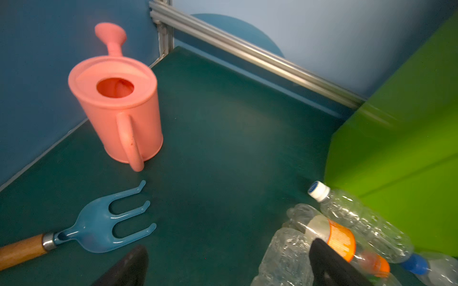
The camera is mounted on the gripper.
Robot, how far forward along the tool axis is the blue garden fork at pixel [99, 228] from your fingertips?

90 mm.

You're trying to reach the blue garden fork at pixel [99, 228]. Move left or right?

Left.

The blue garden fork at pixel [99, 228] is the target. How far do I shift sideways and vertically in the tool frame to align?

Left by 164 mm, down by 84 mm.

